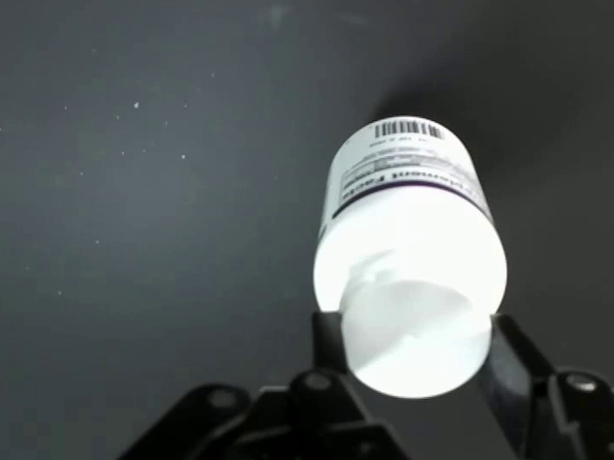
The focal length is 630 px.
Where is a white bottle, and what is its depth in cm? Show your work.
Position in the image: (412, 218)
Opposite edges: (318, 242), (506, 273)
Size in pixels = sqrt((506 - 318)**2 + (273 - 242)**2) = 191 px
Physical size ~ 5.2 cm
Distance from the camera = focal length * physical size / size in pixels = 630 * 5.2 / 191 = 17.2 cm
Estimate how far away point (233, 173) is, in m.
0.293
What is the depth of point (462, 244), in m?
0.163
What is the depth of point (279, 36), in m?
0.261
